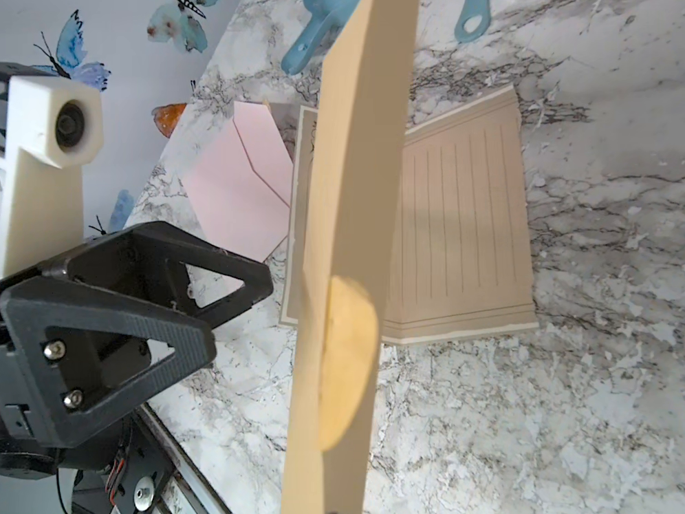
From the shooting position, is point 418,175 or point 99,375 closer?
point 99,375

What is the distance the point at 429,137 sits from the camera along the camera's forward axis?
40.7cm

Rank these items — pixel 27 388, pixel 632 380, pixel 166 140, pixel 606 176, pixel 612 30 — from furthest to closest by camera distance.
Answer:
pixel 166 140, pixel 612 30, pixel 606 176, pixel 632 380, pixel 27 388

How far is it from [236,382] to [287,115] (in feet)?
0.922

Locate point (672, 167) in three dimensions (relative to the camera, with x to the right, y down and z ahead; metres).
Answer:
(0.197, -0.049, 0.296)

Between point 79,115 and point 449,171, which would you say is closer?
point 79,115

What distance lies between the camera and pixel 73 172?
7.82 inches

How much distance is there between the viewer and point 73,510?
45.1 centimetres

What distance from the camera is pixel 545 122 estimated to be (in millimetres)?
353

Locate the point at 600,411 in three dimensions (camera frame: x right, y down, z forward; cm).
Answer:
(14.4, 8.2, 26.5)

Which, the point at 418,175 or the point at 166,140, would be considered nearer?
the point at 418,175

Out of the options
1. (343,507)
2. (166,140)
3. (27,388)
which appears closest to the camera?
(343,507)

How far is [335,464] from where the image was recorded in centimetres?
11.2

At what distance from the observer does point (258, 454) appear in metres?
0.382

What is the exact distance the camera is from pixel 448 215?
36.6cm

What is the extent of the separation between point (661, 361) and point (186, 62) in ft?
2.372

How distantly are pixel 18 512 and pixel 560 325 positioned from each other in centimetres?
65.7

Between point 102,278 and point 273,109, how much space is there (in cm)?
39.4

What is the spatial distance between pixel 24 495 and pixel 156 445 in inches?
10.70

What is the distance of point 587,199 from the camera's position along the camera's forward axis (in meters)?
0.315

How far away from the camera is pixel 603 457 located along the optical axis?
0.256m

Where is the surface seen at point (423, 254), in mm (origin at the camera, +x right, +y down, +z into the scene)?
(62, 0, 366)

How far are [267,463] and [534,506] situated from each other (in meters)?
0.205
